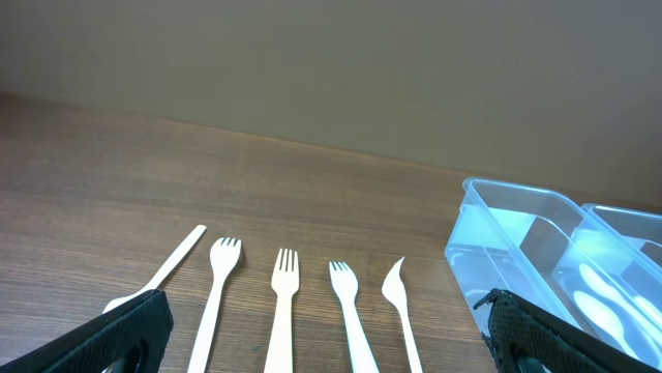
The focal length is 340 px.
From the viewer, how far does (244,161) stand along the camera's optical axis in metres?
0.519

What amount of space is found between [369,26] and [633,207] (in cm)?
63.8

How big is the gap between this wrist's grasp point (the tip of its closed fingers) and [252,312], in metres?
0.218

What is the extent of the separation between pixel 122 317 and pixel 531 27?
2.069ft

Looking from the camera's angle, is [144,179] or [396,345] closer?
[396,345]

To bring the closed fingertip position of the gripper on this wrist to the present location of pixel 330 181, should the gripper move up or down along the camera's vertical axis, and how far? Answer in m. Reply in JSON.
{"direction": "up", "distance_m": 0.043}

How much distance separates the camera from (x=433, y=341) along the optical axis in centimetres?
30.1

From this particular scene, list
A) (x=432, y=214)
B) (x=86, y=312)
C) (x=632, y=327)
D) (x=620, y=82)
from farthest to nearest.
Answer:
1. (x=620, y=82)
2. (x=432, y=214)
3. (x=632, y=327)
4. (x=86, y=312)

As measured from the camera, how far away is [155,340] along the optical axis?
3.46 inches

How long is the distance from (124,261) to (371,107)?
1.430 ft

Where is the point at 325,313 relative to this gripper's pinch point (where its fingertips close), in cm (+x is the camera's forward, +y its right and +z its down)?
(20.9, -0.5, 8.0)

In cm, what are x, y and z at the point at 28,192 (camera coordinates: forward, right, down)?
(36.3, -33.1, 0.5)

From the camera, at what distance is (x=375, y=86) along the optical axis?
1.861 ft

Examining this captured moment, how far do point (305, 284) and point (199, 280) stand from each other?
99 millimetres

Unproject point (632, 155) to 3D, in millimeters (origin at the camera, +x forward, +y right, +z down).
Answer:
(632, 573, -60)

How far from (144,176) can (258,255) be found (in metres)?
0.202

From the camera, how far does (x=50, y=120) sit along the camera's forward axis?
1.665 ft

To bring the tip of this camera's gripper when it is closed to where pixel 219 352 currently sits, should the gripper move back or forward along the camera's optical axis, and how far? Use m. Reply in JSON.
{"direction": "forward", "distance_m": 0.157}

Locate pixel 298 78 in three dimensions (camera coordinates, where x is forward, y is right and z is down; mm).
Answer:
(561, -55, -183)

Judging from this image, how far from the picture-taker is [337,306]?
0.314 m

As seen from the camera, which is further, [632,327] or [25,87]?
[25,87]

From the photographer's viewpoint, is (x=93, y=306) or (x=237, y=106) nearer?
(x=93, y=306)

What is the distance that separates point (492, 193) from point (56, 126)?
2.006ft

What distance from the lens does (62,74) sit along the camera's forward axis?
557 millimetres

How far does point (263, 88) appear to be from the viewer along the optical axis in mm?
571

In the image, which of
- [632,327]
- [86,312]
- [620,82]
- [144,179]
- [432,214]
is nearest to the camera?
[86,312]

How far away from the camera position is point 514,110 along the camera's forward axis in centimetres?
58.6
